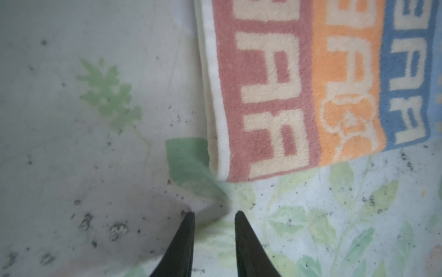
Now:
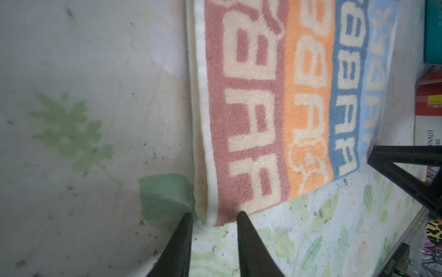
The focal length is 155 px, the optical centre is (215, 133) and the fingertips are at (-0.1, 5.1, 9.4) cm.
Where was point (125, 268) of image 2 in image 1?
[156, 221]
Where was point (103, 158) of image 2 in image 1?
[134, 119]
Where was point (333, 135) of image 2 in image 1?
[387, 92]
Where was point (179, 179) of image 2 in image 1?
[202, 144]
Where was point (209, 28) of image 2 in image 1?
out of view
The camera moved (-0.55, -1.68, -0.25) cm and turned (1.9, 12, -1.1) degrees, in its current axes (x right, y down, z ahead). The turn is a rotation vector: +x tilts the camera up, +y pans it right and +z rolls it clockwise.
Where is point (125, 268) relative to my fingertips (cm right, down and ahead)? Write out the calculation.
Same point in image 1: (156, 221)
Lens distortion: small, but non-square pixels can throw off triangulation
Depth: about 8.3 cm
Right of the camera: about -4.8 cm
Down from the camera: about 6.8 cm
Offset = (right, down, depth) - fingertips = (-4.8, 6.8, 8.3) - (-0.1, 5.1, 9.4) = (-4.7, 1.7, -1.1) cm
Would the fingertips close on that exact spot? maybe
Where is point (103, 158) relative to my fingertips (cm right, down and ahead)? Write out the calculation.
Same point in image 1: (134, 119)
Lens distortion: small
Without the rotation = (134, 119) rotated by (-1.9, -12, 1.1) degrees = (87, 120)
Shift in y = 120 - 158 = -38 px
Pixels from centre = 120 - 133 = -13 px
Depth = (focal length * move down - pixels from centre * move ahead) / shift = (155 * (-1.68) - (-13) * (-0.25)) / (-38) = (-260.4 - 3.25) / (-38) = -263.65 / (-38) = 6.9 cm
Right of the camera = (x - centre x) * depth / focal length = (103 - 215) * 6.9 / 155 = -5.0 cm
Down from the camera = (y - centre y) * depth / focal length = (158 - 133) * 6.9 / 155 = 1.1 cm
Offset = (right, down, depth) - fingertips = (-5.0, 1.1, 6.9) - (-0.1, 5.1, 9.4) = (-4.9, -4.0, -2.5) cm
Would the fingertips close on that exact spot? no
